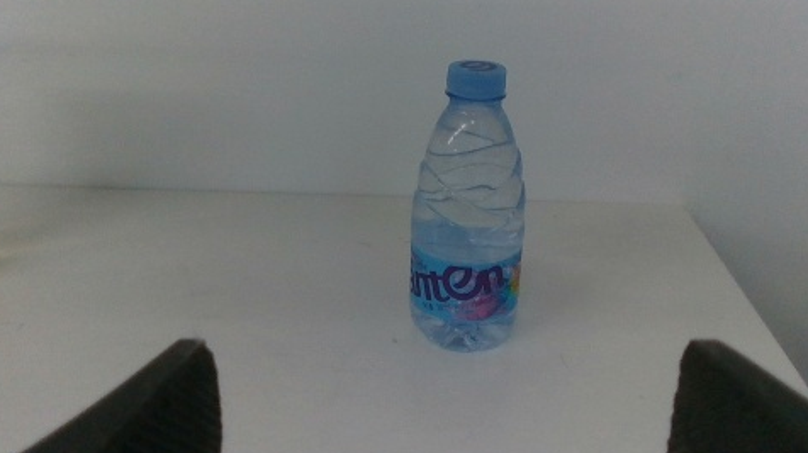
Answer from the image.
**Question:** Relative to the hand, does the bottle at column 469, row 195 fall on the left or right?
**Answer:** Right

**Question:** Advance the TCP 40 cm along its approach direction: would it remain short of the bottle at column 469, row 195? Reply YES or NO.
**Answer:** NO

